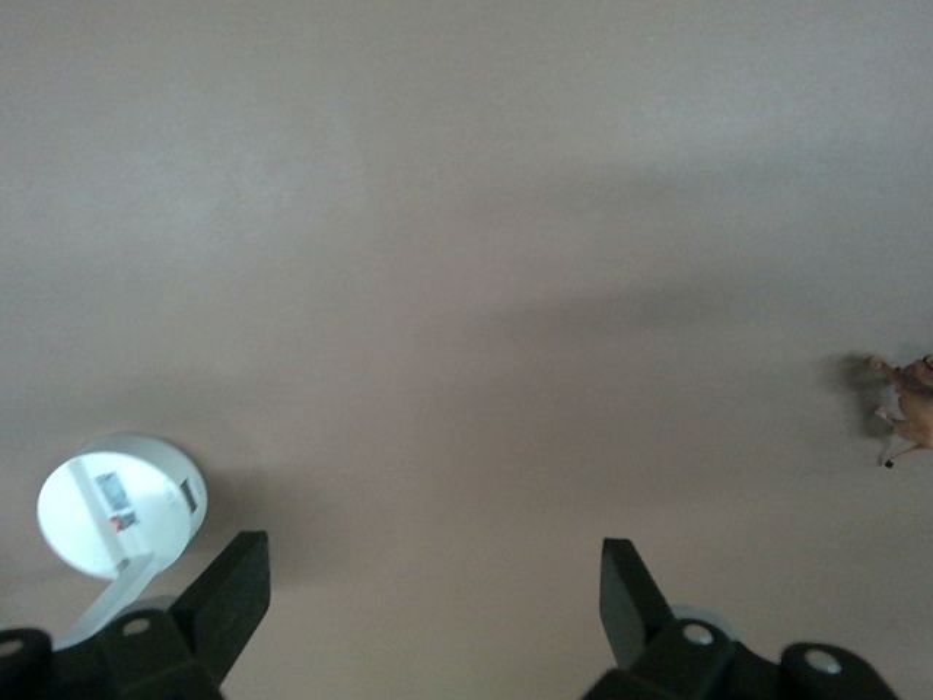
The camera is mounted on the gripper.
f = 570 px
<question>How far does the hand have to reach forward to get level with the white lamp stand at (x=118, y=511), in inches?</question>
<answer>Close to 11.2in.</answer>
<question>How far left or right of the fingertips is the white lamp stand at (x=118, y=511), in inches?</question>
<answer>10.9in left, more or less.</answer>
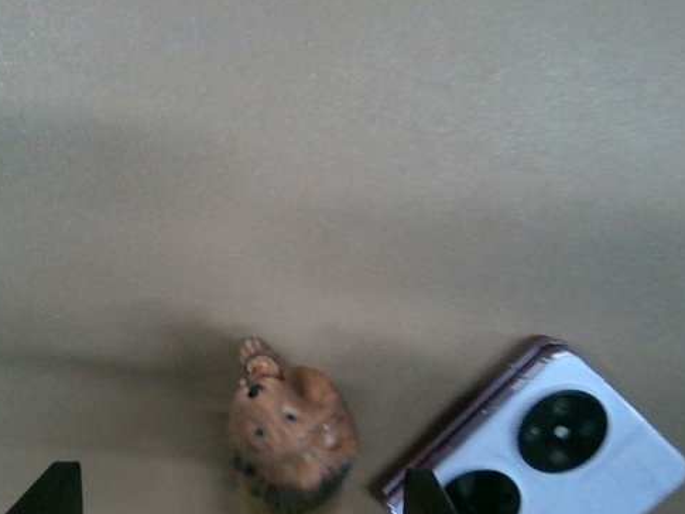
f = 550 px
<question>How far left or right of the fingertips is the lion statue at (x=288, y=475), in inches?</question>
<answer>0.5in right, more or less.</answer>
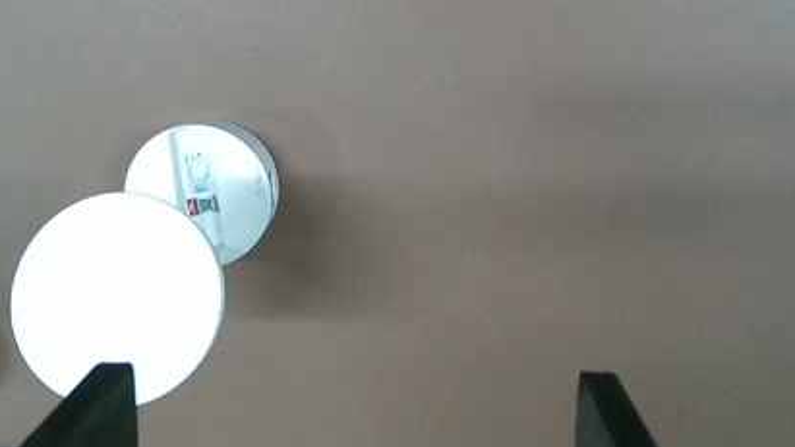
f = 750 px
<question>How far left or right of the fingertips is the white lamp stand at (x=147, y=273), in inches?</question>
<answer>5.3in left, more or less.</answer>
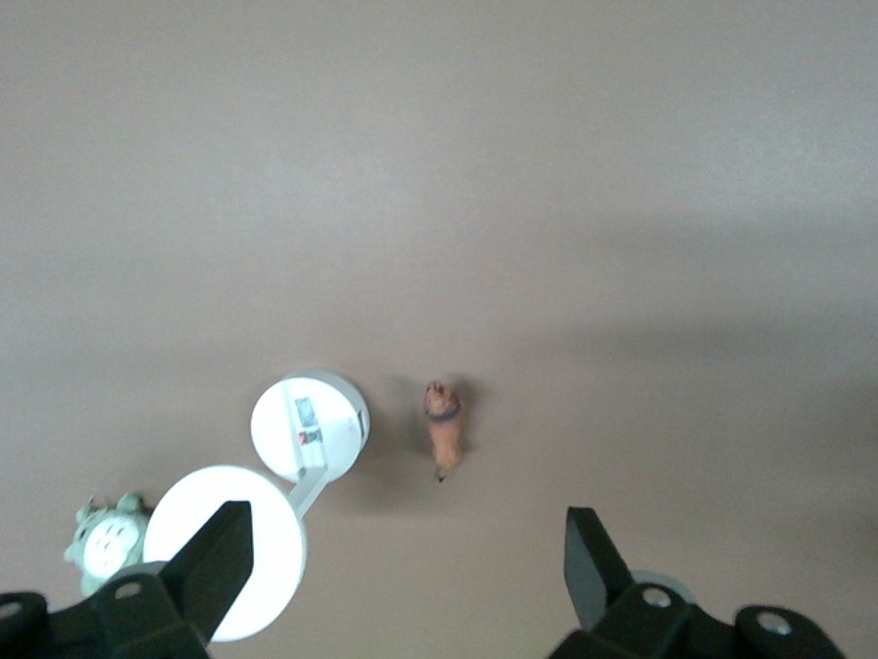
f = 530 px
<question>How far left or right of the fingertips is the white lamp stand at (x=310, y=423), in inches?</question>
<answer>5.0in left, more or less.</answer>
